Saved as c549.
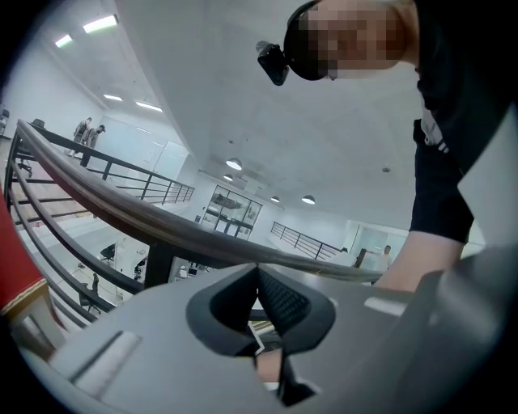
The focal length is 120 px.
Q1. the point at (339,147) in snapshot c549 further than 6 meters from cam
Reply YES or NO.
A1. NO

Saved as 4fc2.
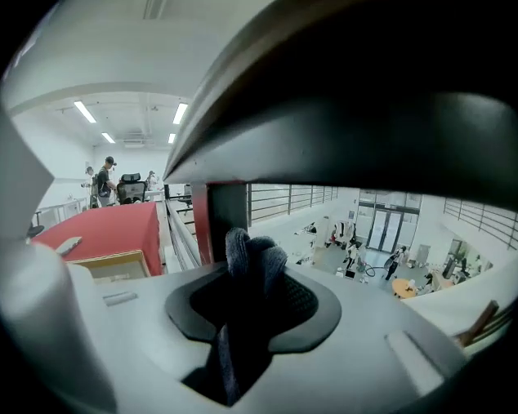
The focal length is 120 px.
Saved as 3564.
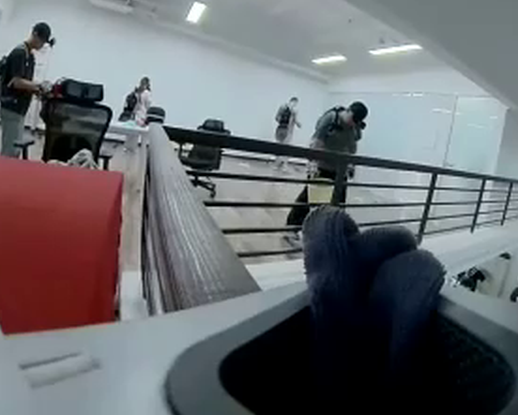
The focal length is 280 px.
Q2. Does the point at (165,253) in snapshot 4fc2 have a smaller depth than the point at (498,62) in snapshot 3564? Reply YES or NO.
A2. YES

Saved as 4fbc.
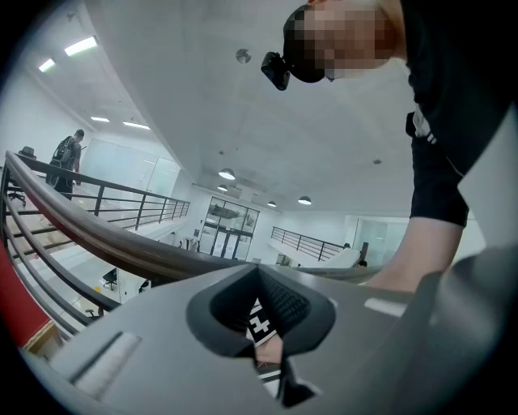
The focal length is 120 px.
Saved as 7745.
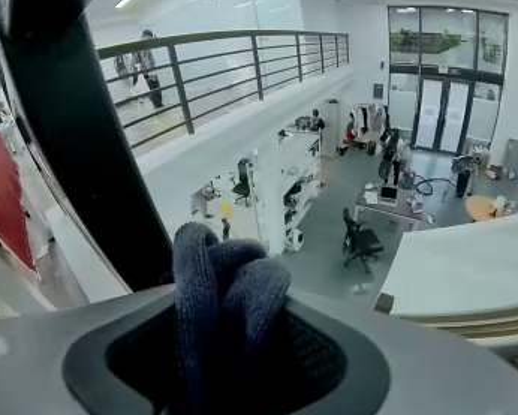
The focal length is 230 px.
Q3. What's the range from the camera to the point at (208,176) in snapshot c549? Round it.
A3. 6.5 meters

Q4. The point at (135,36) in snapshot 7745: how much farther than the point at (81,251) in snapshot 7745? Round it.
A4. 4.2 meters

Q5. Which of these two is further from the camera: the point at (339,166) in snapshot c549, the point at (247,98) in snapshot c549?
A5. the point at (339,166) in snapshot c549

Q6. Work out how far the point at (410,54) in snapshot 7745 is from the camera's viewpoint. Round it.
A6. 4.7 meters

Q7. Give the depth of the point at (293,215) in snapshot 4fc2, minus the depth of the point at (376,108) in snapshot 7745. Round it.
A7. -2.8 meters

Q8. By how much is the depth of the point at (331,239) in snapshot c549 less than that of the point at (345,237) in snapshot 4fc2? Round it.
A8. 1.1 meters

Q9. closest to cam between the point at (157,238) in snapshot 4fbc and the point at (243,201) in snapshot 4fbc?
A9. the point at (157,238) in snapshot 4fbc

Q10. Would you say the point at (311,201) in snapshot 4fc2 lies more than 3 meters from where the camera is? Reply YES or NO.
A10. YES

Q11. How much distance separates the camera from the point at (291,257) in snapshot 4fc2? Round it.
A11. 3.3 meters

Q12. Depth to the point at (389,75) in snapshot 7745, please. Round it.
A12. 5.2 meters

